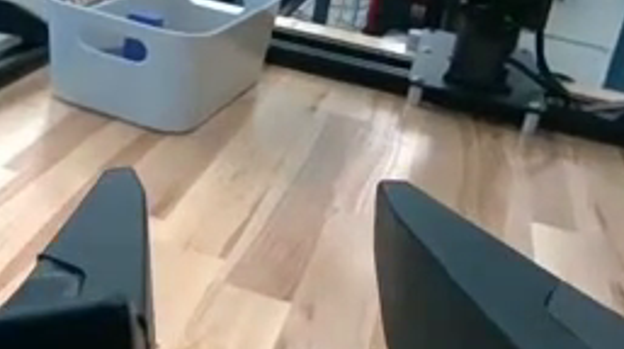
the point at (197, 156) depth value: 21.6 inches.
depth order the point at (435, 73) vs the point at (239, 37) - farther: The point at (435, 73).
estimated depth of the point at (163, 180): 20.1 inches.
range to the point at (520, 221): 21.9 inches.
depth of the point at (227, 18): 28.0 inches.
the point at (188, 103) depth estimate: 22.3 inches.
